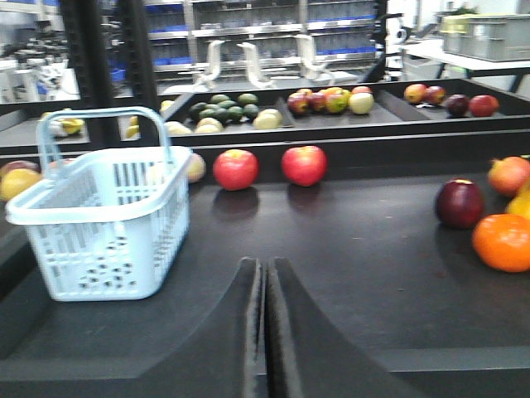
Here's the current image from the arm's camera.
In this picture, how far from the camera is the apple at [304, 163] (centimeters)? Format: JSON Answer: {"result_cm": 88.2}
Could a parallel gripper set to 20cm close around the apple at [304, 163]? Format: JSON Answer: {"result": true}
